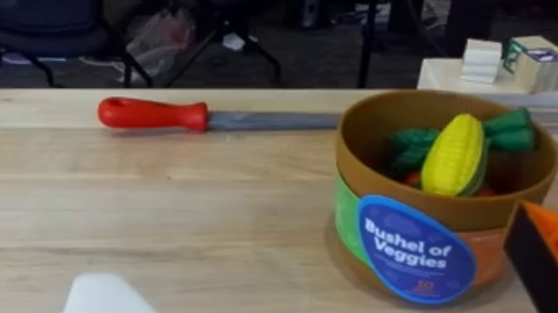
How much jaw opening does the yellow corn vegetable at (455, 151) require?
(a) 1.8cm
(b) 3.1cm
=> b
Estimate the true distance between the yellow corn vegetable at (455, 151) and the bucket at (427, 244).
(a) 6.0cm
(b) 1.5cm
(c) 3.0cm
(d) 12.1cm
=> a
Could you estimate how far the bucket at (427, 244) is from the camera?
(a) 142.8cm
(b) 35.6cm
(c) 71.2cm
=> b
